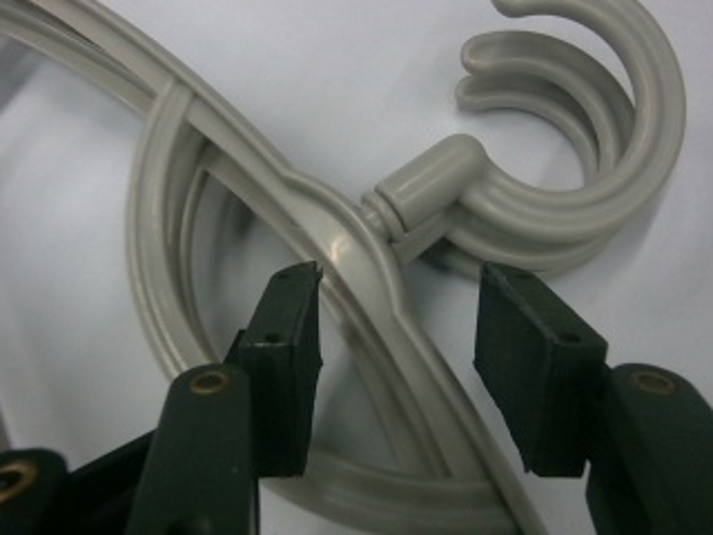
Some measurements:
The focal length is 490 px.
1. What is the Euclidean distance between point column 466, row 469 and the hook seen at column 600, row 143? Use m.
0.093 m
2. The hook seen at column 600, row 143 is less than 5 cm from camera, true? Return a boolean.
false
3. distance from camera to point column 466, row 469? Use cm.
10.1 cm
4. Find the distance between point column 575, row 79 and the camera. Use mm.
132 mm
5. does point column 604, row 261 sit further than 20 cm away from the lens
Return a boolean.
false
